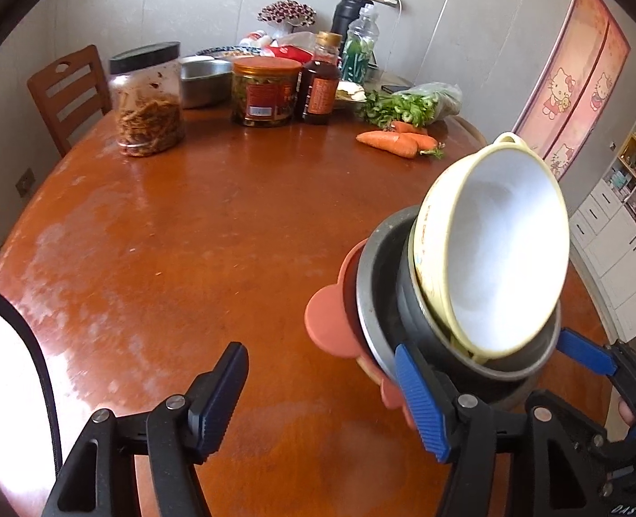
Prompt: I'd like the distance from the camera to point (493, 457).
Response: 4.5cm.

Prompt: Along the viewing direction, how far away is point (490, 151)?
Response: 10.1cm.

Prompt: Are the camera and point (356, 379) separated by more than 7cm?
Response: Yes.

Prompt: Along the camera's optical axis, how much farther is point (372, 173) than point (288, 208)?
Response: 7.0cm.

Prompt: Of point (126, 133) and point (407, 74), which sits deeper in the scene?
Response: Point (407, 74).

